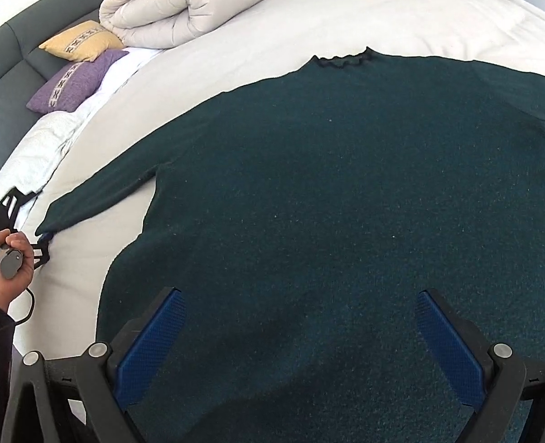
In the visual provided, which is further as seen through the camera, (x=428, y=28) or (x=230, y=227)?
(x=428, y=28)

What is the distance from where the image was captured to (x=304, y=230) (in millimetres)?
282

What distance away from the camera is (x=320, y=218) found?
0.287 m

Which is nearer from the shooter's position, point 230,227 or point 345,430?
point 345,430

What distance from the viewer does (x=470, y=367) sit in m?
0.064

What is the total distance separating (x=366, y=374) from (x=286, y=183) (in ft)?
0.713

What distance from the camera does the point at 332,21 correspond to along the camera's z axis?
0.717 metres

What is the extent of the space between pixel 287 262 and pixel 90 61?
1.401 metres

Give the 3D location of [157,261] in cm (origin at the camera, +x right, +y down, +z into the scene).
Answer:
(-13.4, 4.7, 30.6)

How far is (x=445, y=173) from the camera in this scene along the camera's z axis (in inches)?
11.09

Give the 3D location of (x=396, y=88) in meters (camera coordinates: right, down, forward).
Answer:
(0.198, -0.215, 0.383)

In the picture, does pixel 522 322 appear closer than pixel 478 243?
Yes

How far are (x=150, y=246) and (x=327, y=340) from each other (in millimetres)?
229

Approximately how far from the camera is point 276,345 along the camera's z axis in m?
0.223

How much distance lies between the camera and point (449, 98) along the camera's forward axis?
0.343 meters

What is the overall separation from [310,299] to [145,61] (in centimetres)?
134.5

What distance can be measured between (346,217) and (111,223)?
399 millimetres

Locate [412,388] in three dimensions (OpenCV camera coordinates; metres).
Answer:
(0.109, 0.137, 0.174)

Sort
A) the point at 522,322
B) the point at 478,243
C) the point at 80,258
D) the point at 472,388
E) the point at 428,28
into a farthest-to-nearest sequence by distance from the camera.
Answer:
the point at 428,28 → the point at 80,258 → the point at 478,243 → the point at 522,322 → the point at 472,388

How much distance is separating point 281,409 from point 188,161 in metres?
0.347

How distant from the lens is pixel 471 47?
0.436m

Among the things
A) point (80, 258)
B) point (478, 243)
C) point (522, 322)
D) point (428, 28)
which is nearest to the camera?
point (522, 322)

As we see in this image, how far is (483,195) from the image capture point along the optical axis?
0.814 feet
